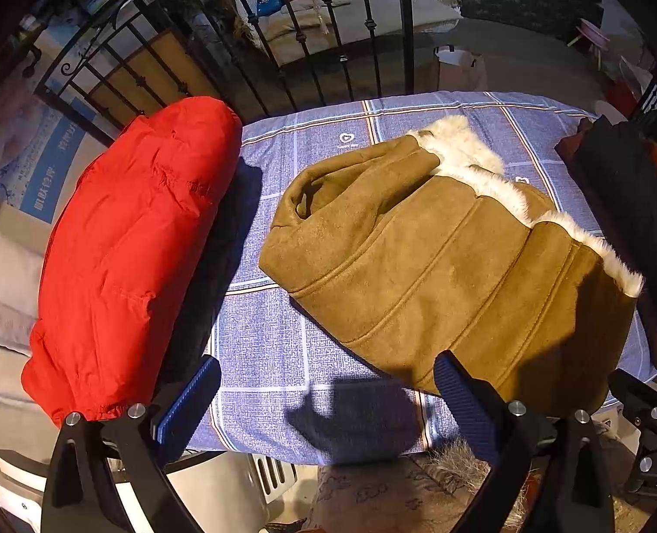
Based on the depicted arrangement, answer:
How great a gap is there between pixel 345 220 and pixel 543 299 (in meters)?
0.204

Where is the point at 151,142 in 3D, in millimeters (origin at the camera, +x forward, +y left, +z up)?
(277, 242, 174)

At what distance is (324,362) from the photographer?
0.338 meters

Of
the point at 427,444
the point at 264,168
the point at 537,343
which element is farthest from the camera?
the point at 264,168

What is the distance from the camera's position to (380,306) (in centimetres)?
24.4

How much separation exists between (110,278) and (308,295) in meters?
0.235

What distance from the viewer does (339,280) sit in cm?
24.2

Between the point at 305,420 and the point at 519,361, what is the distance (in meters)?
0.274

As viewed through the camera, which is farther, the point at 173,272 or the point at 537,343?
the point at 173,272

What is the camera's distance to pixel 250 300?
1.312 ft

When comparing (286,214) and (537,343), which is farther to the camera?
(286,214)

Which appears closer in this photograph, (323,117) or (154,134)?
(154,134)

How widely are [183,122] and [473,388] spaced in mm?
400

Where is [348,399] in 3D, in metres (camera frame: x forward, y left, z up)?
(0.314, -0.026, -0.171)

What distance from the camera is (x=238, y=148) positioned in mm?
339

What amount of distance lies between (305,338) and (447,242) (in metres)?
0.222

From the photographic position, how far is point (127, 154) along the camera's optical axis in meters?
0.272

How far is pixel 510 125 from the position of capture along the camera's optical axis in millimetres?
382

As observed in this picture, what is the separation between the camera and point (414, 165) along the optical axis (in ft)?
0.912

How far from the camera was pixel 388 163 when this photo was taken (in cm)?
27.7

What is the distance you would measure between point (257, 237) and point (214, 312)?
0.481ft

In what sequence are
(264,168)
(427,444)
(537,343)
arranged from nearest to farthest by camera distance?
(537,343) → (427,444) → (264,168)

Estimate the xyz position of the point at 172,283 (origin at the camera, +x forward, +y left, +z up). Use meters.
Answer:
(0.276, 0.185, -0.019)
